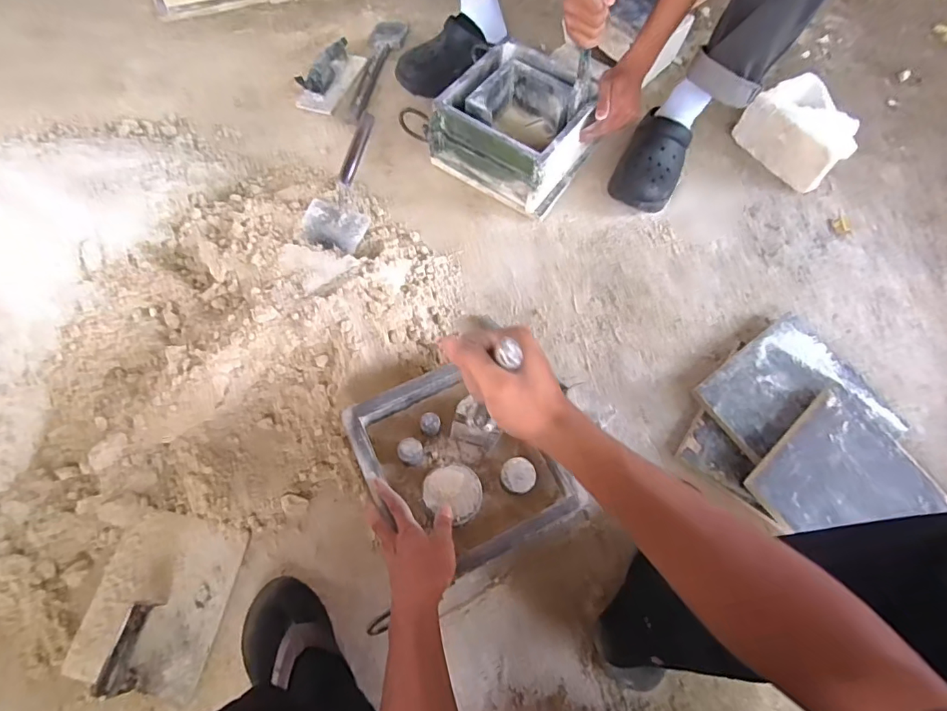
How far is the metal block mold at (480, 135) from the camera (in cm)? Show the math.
Opposite edges: (437, 96), (577, 170)
Physical span ≈ 29.4 cm
Span in pixels = √((577 − 437)² + (170 − 96)²) = 158 px
Focal length ≈ 490 px
Depth = focal length × physical span ÷ span in pixels = 490 × 29.4 ÷ 158 = 91.2 cm
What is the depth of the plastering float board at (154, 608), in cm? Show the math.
Opposite edges: (179, 514), (112, 696)
Physical span ≈ 24.7 cm
Span in pixels = √((179 − 112)² + (696 − 514)²) = 194 px
Depth = focal length × physical span ÷ span in pixels = 490 × 24.7 ÷ 194 = 62.4 cm
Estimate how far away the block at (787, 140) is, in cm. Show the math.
Opposite edges: (760, 92), (834, 166)
Physical span ≈ 21.1 cm
Span in pixels = √((834 − 760)² + (166 − 92)²) = 105 px
Depth = focal length × physical span ÷ span in pixels = 490 × 21.1 ÷ 105 = 98.5 cm
